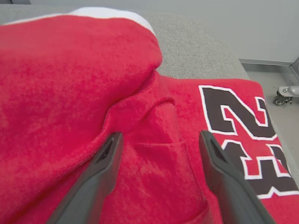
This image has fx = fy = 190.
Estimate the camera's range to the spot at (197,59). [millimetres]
242 millimetres

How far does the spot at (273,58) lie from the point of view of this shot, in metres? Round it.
0.71 metres

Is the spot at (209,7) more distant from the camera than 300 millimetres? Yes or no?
Yes

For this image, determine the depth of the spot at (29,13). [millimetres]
258 millimetres

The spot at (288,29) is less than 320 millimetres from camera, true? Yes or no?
No

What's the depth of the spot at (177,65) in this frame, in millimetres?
229 millimetres

